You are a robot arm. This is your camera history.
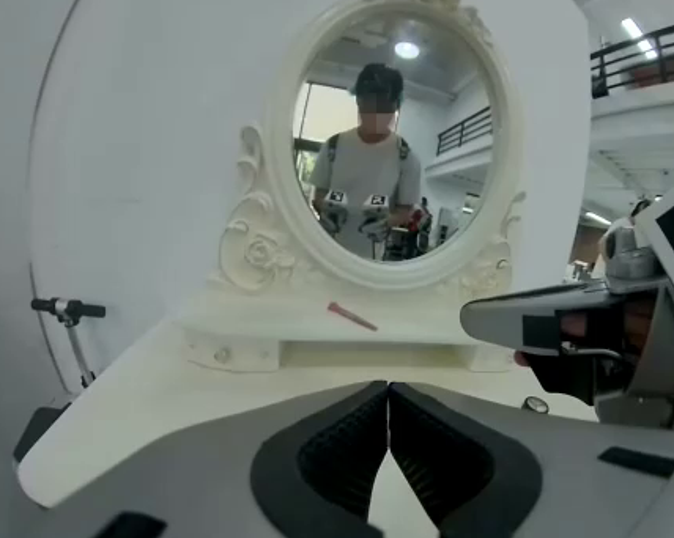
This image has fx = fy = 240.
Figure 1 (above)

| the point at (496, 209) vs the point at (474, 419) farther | The point at (496, 209) |
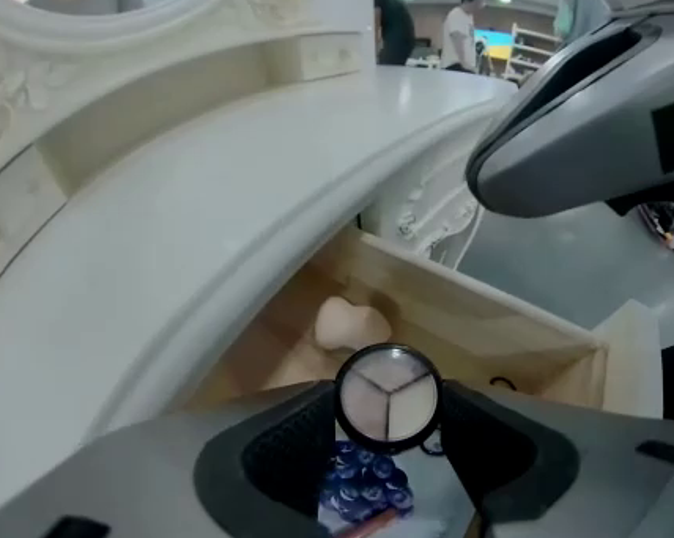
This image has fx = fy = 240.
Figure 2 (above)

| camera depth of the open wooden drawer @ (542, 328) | 105 millimeters |
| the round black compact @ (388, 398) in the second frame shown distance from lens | 91 millimeters |
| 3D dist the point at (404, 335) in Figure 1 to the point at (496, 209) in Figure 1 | 343 millimeters |
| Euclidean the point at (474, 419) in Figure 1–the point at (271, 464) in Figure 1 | 62 millimeters |
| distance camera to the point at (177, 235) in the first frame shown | 464 millimeters |
